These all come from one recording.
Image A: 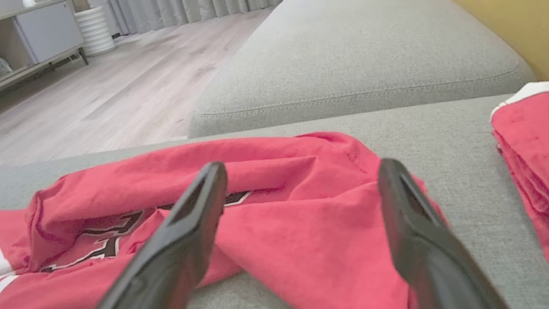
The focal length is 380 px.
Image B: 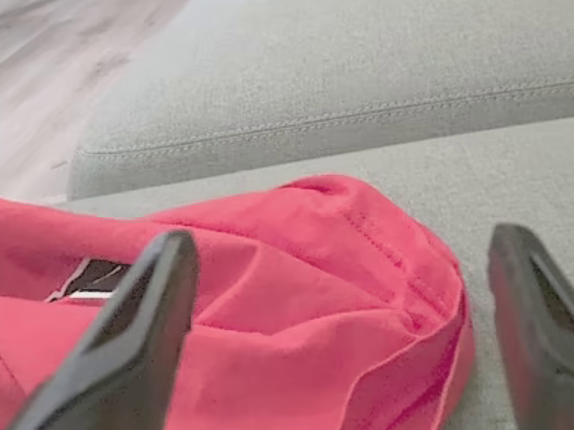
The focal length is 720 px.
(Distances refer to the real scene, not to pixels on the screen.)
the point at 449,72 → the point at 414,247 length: 0.35 m
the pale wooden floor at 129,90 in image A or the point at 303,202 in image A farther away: the pale wooden floor at 129,90 in image A
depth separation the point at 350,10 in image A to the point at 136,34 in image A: 2.85 m
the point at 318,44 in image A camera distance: 0.68 m
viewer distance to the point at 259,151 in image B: 0.59 m
